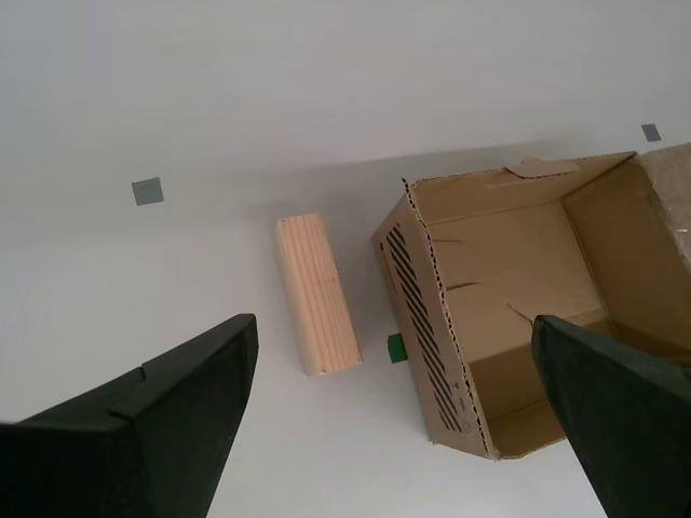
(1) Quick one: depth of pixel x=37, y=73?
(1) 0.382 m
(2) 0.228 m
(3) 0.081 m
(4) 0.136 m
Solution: 1
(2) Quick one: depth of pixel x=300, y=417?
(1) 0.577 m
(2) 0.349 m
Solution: 2
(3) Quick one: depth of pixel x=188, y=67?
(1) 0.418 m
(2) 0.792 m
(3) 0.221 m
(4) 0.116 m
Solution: 1
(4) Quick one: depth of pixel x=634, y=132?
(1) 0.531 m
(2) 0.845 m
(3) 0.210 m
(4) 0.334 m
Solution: 1
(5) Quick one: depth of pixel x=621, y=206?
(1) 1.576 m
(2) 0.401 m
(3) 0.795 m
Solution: 2
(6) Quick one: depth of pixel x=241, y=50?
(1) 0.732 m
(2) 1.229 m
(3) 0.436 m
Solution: 3
